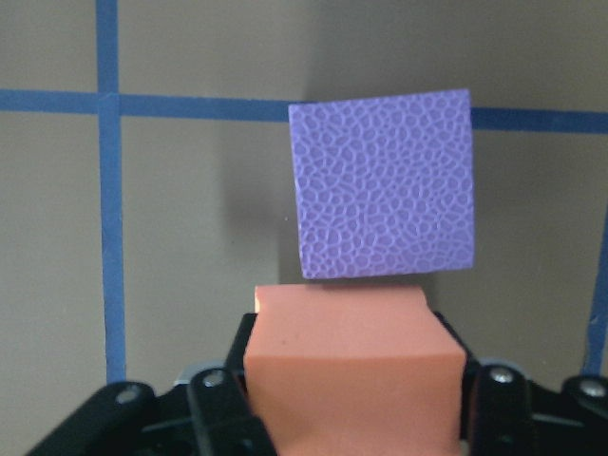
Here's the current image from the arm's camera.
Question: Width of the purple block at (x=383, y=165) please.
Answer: I'd estimate 5.7 cm.

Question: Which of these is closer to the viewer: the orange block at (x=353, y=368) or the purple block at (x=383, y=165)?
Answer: The orange block.

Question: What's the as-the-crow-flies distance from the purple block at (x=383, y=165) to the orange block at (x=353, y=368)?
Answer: It's about 6.5 cm.

